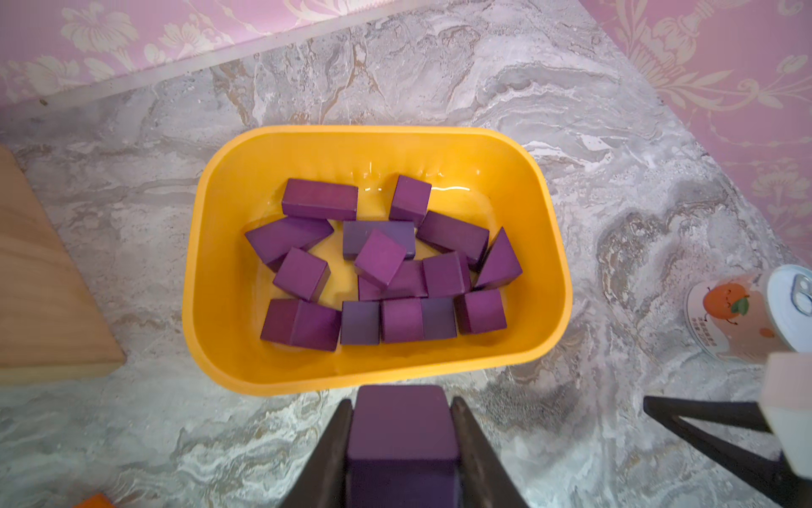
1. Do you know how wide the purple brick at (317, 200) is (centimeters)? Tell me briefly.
In reality, the purple brick at (317, 200) is 3.0cm wide.
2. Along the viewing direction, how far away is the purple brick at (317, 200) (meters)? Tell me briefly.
The purple brick at (317, 200) sits 0.236m from the camera.
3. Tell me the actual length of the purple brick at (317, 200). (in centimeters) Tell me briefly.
Judging from the image, the purple brick at (317, 200) is about 5.9cm long.
